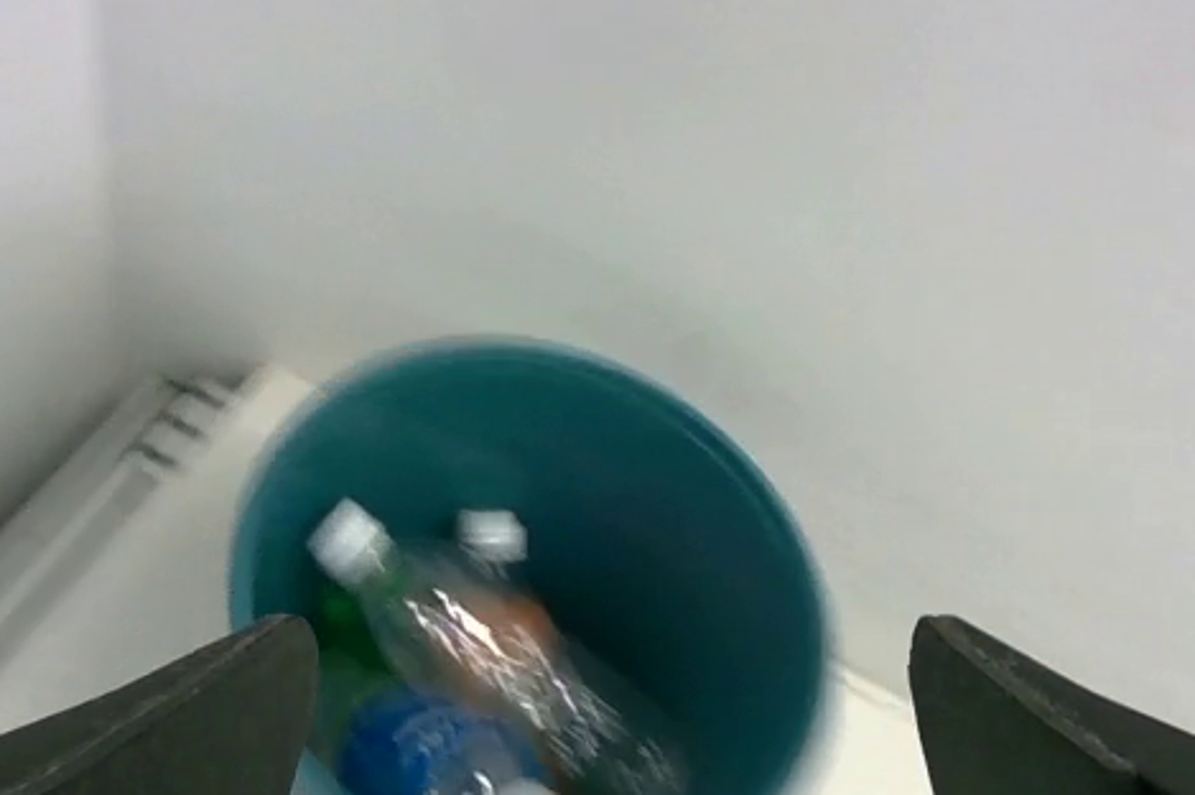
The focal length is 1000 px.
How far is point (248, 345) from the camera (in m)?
0.684
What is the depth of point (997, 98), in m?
0.442
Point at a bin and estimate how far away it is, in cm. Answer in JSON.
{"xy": [668, 556], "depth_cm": 51.1}
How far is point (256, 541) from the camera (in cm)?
37.0
